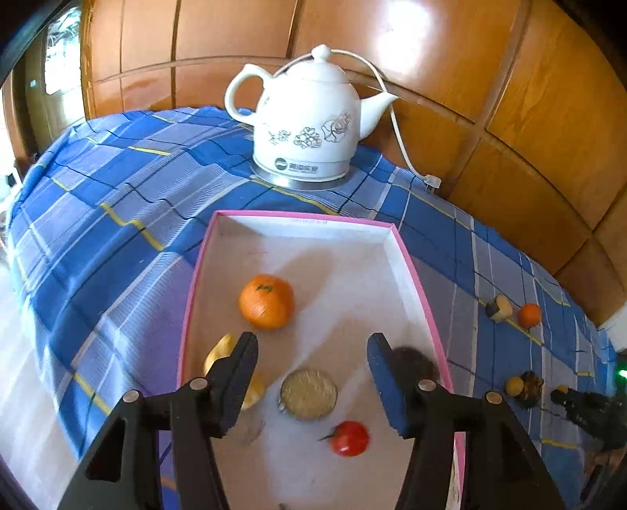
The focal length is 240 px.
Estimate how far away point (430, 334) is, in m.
0.17
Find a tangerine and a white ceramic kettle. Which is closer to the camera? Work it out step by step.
Tangerine: pixel (266, 300), depth ≈ 16.1 cm
White ceramic kettle: pixel (310, 121), depth ≈ 23.7 cm
Comparison: 16.1 < 23.7
Closer: tangerine
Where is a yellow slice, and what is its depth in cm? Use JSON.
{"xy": [255, 392], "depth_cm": 13.5}
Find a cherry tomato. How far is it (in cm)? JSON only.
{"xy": [349, 439], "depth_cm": 11.0}
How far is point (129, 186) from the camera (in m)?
0.24
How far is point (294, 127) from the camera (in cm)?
24.3
